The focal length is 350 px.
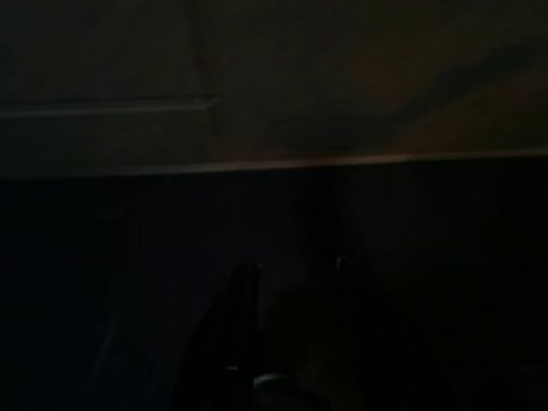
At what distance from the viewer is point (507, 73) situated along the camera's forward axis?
335 mm

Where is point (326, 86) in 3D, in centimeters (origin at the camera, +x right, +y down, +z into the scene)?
(4.8, -11.6, 34.1)

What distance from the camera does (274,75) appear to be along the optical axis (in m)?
0.32

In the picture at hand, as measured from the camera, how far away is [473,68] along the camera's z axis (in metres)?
0.32

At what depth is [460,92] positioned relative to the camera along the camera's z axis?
37.1 centimetres

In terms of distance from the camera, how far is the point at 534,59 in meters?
0.31

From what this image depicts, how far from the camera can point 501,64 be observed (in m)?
0.32

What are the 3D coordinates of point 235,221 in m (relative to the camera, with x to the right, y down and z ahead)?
(-0.086, 0.034, 0.714)

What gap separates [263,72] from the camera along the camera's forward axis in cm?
31.1

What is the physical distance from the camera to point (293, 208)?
724 millimetres

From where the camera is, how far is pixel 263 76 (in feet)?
1.04

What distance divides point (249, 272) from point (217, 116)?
32.5 cm

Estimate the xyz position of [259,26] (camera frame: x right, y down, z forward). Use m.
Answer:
(-0.014, -0.128, 0.249)
